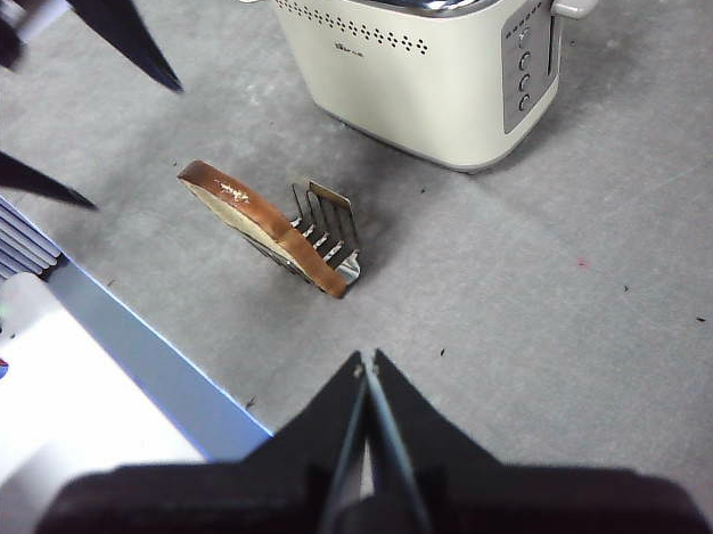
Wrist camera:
Query: Checking: how far is the bread at (262, 220) from my camera right now? Use a full sentence.
Result: The camera sees the bread at (262, 220) at a depth of 12.2 inches.
Query: Could you estimate how far the surface at (330, 257) is from the camera? Use a full sentence.
Result: In camera coordinates, the surface at (330, 257) has a depth of 18.7 inches.
Query: Is the camera closer to the surface at (507, 106) than to the surface at (599, 449)? True or false?
Result: False
Query: Quick one: the surface at (525, 432) nearer the lens than the surface at (236, 175)? True or false?
Result: True
Query: How far is the surface at (448, 386) away from the bread at (262, 220)? Use a full sentence.
Result: Measured point to point, the surface at (448, 386) and the bread at (262, 220) are 7.5 inches apart.
Query: What's the camera depth reading for the surface at (578, 338)? Use a full sentence.
Result: The surface at (578, 338) lies at roughly 15.0 inches from the camera.
Query: Give me the depth of the surface at (448, 386). Use a full sentence.
Result: The surface at (448, 386) lies at roughly 15.3 inches from the camera.
